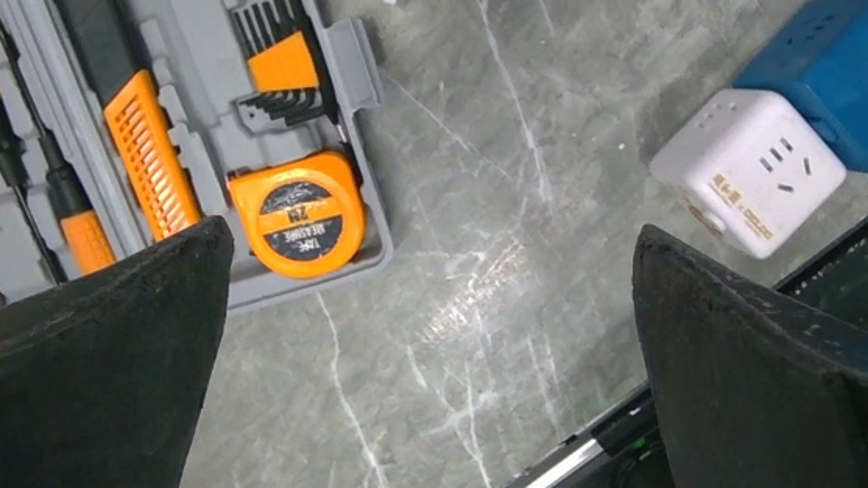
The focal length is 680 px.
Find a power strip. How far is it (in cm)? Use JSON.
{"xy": [756, 172], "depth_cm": 29.5}
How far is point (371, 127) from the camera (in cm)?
34.7
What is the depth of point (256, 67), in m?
0.324
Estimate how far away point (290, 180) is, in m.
0.325
